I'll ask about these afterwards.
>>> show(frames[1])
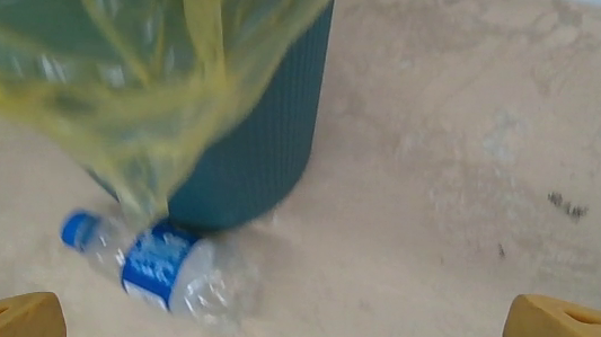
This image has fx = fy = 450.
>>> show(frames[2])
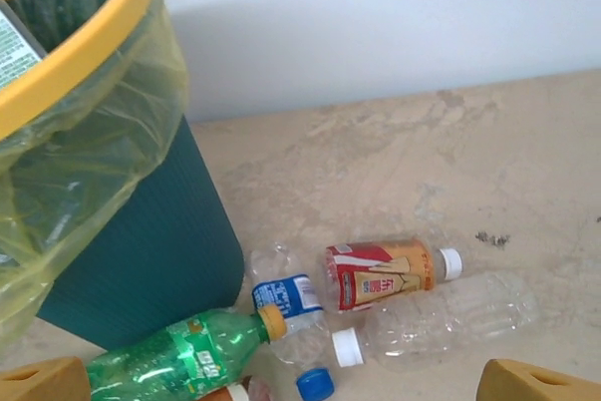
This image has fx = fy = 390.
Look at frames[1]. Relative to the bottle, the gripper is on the right.
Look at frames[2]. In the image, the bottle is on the left.
